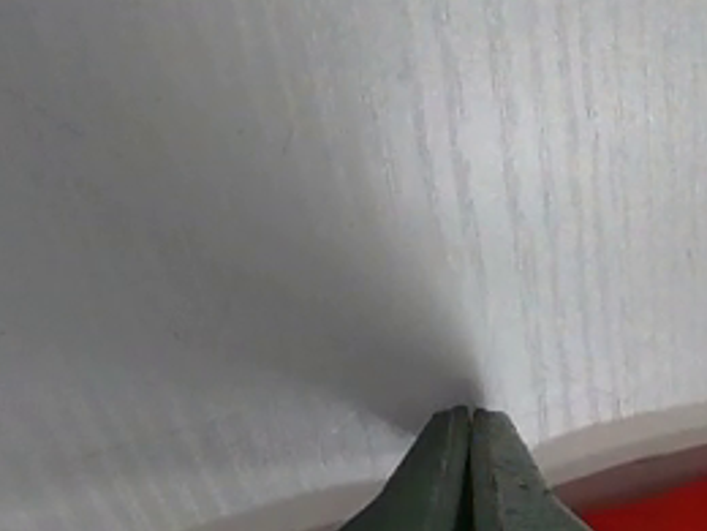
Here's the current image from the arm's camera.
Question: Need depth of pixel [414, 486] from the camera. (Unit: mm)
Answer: It's about 110 millimetres away.

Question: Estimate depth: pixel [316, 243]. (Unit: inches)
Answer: It's roughly 5.1 inches from the lens.

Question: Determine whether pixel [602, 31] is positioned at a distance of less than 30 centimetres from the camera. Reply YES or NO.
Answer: YES

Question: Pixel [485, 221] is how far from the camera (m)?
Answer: I'd estimate 0.133 metres.

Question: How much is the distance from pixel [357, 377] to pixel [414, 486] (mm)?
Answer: Close to 33 millimetres.

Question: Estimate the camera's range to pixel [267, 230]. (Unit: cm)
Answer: Estimated at 12.8 centimetres.

